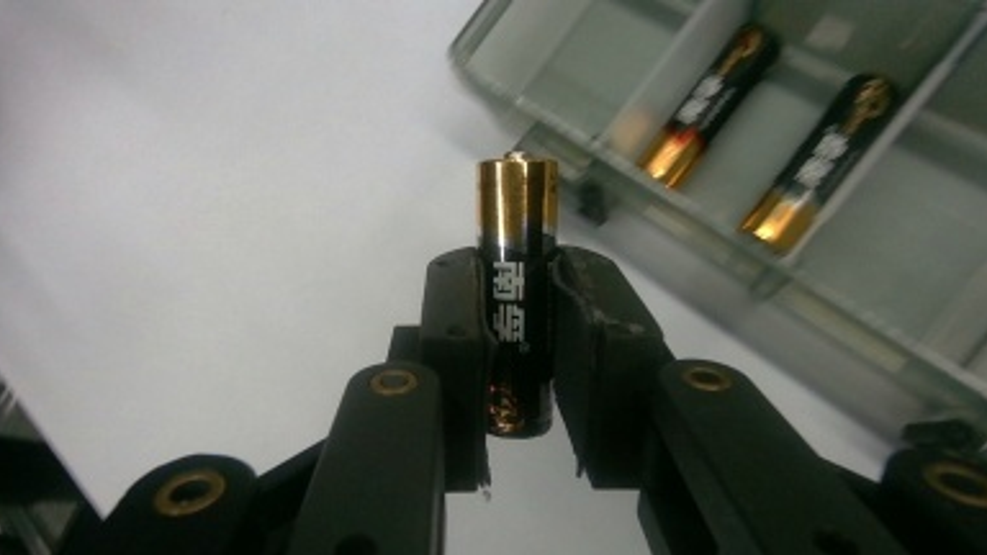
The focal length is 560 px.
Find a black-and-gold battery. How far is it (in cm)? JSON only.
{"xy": [517, 176], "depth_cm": 9.2}
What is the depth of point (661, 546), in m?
0.072
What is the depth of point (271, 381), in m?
0.198
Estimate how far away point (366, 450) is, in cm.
6.0
